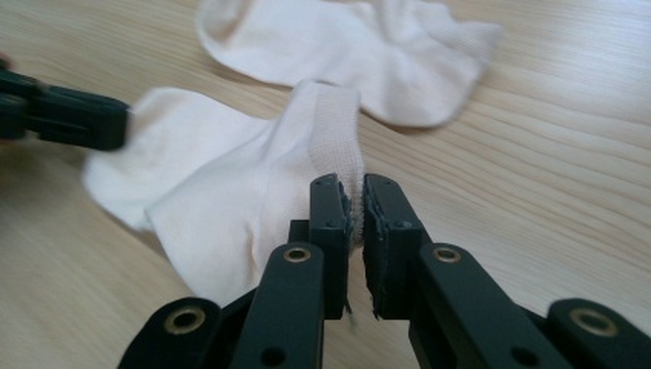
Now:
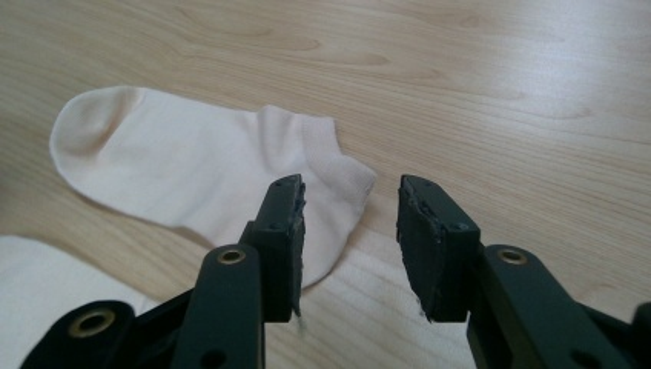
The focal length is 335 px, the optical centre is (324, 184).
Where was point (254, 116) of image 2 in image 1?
[369, 6]
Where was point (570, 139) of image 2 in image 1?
out of view
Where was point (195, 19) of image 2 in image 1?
out of view
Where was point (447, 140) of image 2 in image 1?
[558, 18]
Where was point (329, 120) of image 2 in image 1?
[441, 4]
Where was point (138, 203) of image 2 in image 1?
[272, 73]
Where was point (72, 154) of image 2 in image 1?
[213, 35]
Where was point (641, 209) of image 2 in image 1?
out of view
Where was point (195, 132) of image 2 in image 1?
[315, 20]
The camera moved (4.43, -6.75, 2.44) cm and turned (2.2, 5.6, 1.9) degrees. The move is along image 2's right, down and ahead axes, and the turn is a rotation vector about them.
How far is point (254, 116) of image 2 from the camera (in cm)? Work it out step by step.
In image 1: (369, 6)
Lens distortion: small
Corrected for the turn = (369, 6) rotated by (-2.2, -5.6, -1.9) degrees = (330, 23)
Disparity in y = 23 - 116 = -93 px
Pixels from centre = 23 - 184 = -161 px
Depth = (focal length · move down - pixels from centre · move ahead) / disparity = (335 · (-6.75) - (-161) · 2.44) / (-93) = (-2261.25 - (-392.84)) / (-93) = -1868.41 / (-93) = 20.1 cm
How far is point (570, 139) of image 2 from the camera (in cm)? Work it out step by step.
In image 1: out of view, so can't triangulate
Estimated depth ≈ 17.2 cm
